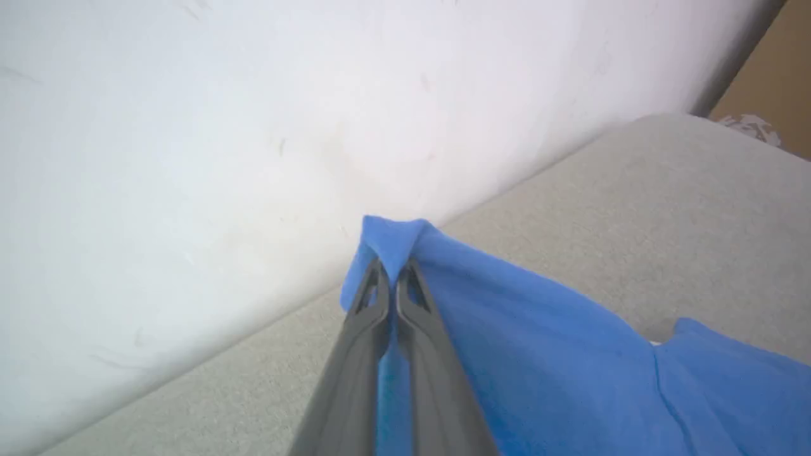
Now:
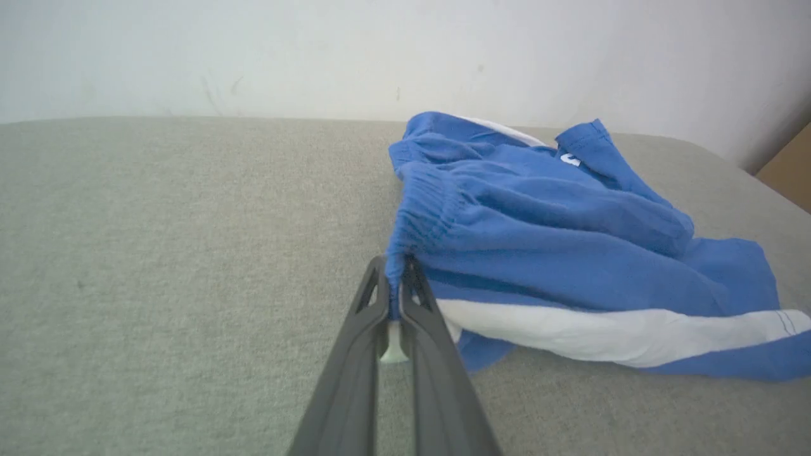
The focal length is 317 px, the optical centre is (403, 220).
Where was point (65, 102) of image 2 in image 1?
out of view
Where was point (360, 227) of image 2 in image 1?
out of view
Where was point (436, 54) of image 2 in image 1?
[398, 179]
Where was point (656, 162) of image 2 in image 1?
[709, 236]
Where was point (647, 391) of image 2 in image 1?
out of view
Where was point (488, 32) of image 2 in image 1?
[455, 130]
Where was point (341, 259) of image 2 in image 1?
out of view
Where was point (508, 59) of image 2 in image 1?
[486, 143]
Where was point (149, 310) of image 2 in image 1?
out of view
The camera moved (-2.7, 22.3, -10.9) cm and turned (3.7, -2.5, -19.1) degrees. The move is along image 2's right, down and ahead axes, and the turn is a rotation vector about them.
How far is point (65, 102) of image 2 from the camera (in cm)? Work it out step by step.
Match in image 1: out of view, so can't triangulate
Depth ~ 38.6 cm
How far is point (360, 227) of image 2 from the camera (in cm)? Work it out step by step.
Match in image 1: out of view, so can't triangulate
Depth ~ 21.9 cm
